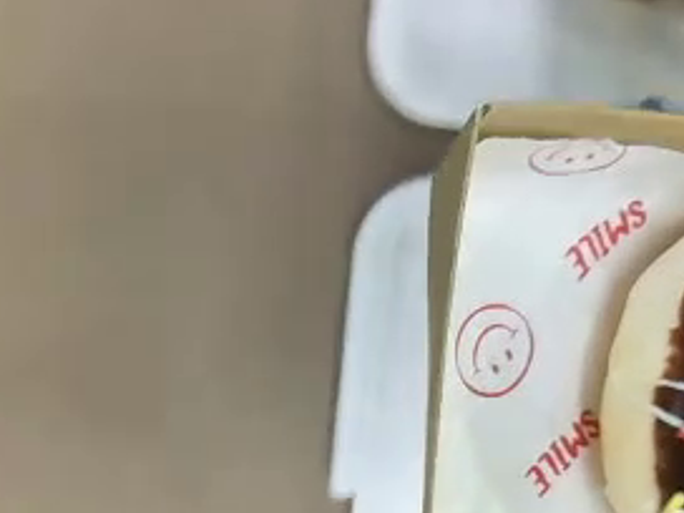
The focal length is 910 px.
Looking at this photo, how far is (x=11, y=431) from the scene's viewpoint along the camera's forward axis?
491 millimetres

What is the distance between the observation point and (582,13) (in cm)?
50.1

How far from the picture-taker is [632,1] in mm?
499

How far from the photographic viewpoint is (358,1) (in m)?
0.49

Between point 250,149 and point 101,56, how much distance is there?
96 millimetres

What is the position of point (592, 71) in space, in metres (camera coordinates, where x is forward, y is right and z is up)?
(0.506, 0.142, 0.109)

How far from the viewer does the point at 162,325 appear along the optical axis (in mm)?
499

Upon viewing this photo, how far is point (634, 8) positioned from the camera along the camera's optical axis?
50.0cm

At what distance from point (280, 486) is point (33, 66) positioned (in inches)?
10.92

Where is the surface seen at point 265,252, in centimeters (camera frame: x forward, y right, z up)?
(50.2, -4.2, 0.3)

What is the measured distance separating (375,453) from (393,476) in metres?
0.02

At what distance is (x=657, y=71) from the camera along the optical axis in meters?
0.51

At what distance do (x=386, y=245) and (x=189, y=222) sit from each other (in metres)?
0.11

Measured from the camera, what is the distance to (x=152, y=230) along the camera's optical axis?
0.49 m

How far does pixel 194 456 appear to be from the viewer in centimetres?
51.2

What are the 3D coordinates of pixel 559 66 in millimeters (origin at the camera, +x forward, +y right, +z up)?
(503, 122, 110)

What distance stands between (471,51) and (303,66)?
0.304 feet

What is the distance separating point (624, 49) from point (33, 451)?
16.21 inches
